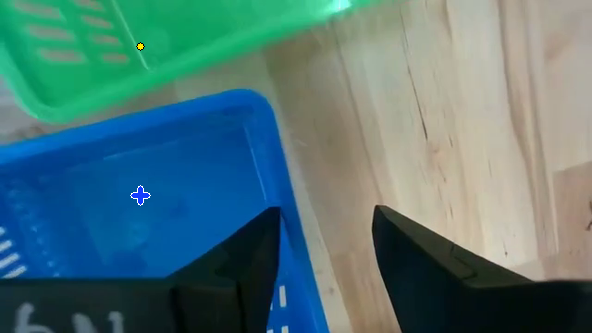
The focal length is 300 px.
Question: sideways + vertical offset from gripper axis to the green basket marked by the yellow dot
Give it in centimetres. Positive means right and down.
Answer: (-7.8, -5.9)

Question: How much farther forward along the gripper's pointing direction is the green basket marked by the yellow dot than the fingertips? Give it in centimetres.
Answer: 4.0

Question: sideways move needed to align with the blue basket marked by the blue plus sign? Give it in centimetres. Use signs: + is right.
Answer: -8.3

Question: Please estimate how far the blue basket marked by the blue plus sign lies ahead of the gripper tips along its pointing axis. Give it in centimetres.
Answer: 2.7

